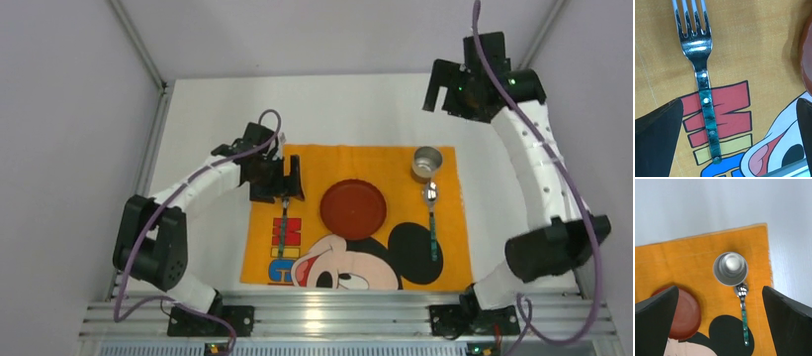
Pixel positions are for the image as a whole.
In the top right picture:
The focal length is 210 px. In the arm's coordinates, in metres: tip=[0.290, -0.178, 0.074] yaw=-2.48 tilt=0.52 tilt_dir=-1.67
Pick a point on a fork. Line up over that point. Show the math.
Fork: pixel (700, 72)
Going straight down, the gripper lands at: (717, 71)
Error right in the picture: about -0.017 m
Error up in the picture: about 0.004 m
Picture right, in the arm's axes = (cos(yaw), sin(yaw)) = (cos(-2.48), sin(-2.48)) = (-0.789, -0.614)
Picture up, in the arm's axes = (-sin(yaw), cos(yaw)) = (0.614, -0.789)
Move = error right * picture right + error up * picture up = -0.017 * (-0.789, -0.614) + 0.004 * (0.614, -0.789) = (0.016, 0.007) m
New position = tip + move = (0.290, -0.178) + (0.016, 0.007) = (0.306, -0.171) m
Distance to move = sqrt(0.016^2 + 0.007^2) = 0.017 m
Lined up before the move (within 0.02 m)? 0.017 < 0.02, so yes
